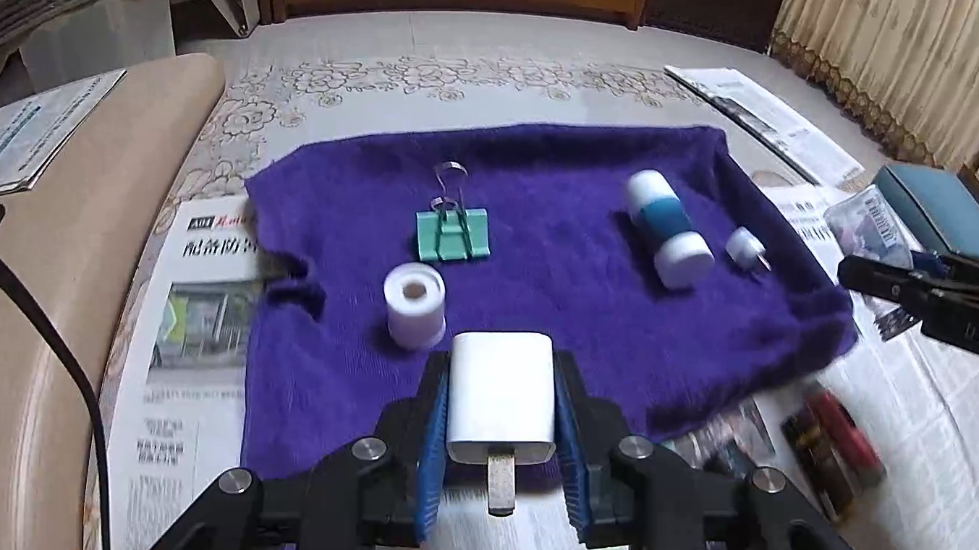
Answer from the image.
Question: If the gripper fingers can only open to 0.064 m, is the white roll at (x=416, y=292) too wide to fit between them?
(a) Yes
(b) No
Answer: b

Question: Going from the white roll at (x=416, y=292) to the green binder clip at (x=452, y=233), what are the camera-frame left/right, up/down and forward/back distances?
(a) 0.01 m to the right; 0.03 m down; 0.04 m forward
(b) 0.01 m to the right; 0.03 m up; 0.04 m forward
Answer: b

